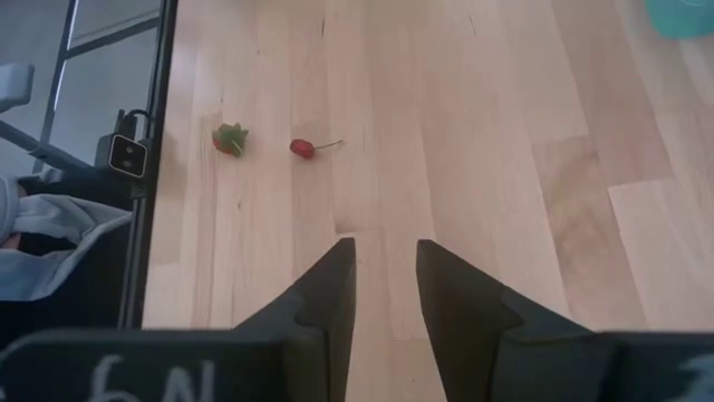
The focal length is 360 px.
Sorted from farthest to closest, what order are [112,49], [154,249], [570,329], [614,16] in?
[112,49], [154,249], [614,16], [570,329]

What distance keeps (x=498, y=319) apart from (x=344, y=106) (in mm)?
350

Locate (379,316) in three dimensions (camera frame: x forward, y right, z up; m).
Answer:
(0.316, 0.023, -0.101)

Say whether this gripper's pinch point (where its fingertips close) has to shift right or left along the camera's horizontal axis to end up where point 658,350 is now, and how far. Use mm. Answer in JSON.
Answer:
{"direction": "right", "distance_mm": 19}

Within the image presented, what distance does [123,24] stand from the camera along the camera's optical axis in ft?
6.29

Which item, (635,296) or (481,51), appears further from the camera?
(481,51)

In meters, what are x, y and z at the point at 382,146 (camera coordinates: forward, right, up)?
(0.361, 0.028, 0.054)

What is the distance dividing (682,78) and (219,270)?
17.85 inches

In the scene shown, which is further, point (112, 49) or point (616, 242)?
point (112, 49)

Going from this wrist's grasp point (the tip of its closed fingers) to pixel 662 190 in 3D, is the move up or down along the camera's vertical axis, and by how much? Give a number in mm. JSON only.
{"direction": "up", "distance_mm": 26}

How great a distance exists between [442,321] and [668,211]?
28.6cm

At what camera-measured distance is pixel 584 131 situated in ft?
1.00

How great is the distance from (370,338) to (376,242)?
0.08 metres

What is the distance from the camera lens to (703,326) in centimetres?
24.6

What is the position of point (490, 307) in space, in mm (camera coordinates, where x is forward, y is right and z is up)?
(65, 24, -19)

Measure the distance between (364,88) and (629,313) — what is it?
0.30 meters

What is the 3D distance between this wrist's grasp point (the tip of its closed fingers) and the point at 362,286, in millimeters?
227

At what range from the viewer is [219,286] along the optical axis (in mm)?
376

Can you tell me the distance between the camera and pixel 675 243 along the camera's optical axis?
0.864 feet

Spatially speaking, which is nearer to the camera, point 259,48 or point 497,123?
point 497,123

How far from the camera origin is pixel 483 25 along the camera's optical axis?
14.25 inches

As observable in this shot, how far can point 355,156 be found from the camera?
1.203 ft

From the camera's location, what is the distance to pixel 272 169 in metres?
0.39

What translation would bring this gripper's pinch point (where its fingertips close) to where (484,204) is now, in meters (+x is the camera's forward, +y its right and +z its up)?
(0.205, 0.103, 0.015)

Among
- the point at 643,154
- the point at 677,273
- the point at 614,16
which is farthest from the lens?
the point at 614,16

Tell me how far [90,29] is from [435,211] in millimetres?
2496

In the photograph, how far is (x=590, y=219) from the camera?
285 mm
